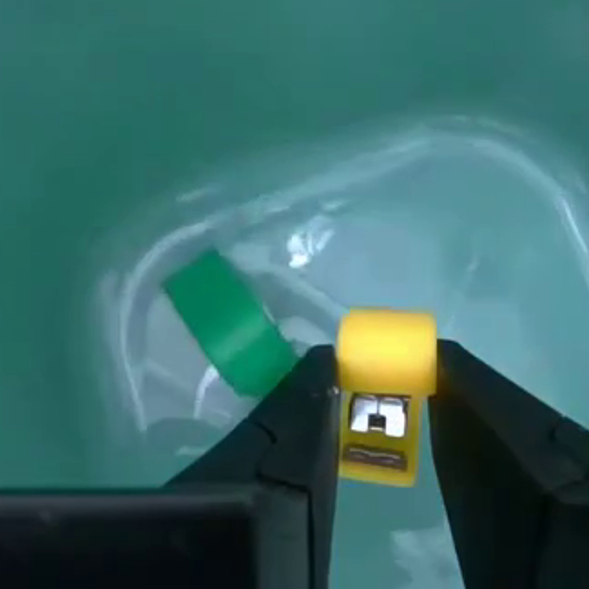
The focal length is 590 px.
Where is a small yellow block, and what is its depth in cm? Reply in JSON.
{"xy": [383, 372], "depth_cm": 9.6}
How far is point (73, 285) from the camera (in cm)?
15.2
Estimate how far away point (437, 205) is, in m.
0.176
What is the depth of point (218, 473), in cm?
6.0
